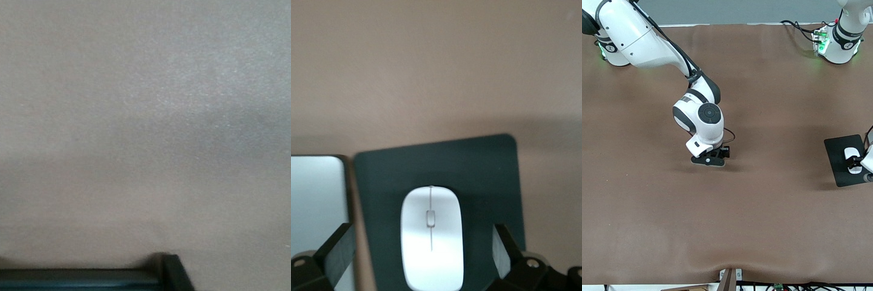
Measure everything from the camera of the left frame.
the surface at (185, 111) depth: 5.8 in
depth to the surface at (15, 60): 5.3 in
the surface at (220, 173) depth (from camera): 6.0 in
the surface at (281, 193) depth value: 6.2 in
the surface at (15, 60) / the surface at (220, 173) distance: 3.9 in
dist the surface at (185, 111) to the surface at (249, 235): 2.4 in
